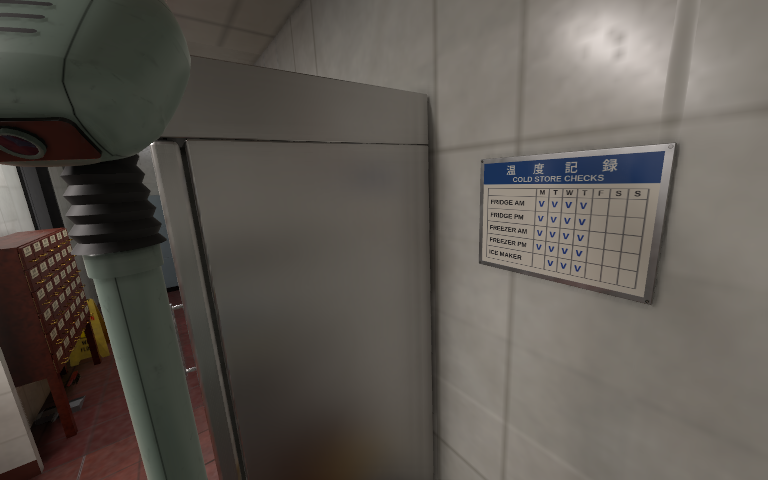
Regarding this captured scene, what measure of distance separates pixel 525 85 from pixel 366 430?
1216 mm

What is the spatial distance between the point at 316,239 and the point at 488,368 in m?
0.725

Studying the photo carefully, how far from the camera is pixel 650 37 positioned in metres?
0.563

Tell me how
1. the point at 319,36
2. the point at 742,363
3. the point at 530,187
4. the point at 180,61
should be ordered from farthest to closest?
the point at 319,36, the point at 530,187, the point at 742,363, the point at 180,61

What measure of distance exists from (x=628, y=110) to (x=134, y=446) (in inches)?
122.92

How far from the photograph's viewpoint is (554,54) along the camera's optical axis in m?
0.696

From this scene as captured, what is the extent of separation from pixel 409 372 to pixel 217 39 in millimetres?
2430

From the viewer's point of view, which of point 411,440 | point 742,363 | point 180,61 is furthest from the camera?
point 411,440

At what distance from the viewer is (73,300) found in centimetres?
258.7

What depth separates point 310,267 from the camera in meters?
0.853

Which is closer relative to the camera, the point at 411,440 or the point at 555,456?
the point at 555,456

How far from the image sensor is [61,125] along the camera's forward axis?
0.193m

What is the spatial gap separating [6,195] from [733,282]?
4441 mm

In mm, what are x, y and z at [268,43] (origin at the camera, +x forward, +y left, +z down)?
(2122, 831, -1414)

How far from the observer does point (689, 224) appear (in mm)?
562

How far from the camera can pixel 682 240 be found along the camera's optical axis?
574mm

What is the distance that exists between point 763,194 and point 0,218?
4217mm

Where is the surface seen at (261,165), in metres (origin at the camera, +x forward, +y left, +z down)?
(0.735, 0.305, -0.186)

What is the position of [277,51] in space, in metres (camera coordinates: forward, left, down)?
(2.033, 0.734, -1.299)

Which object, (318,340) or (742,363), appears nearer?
(742,363)

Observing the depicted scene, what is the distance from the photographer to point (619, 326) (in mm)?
681

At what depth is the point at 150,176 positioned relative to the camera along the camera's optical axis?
4.833 m

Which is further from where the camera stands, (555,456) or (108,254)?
(555,456)
